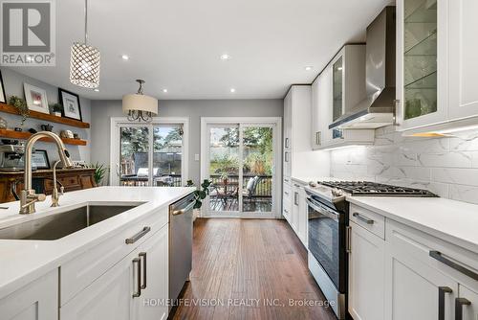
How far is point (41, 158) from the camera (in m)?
3.703
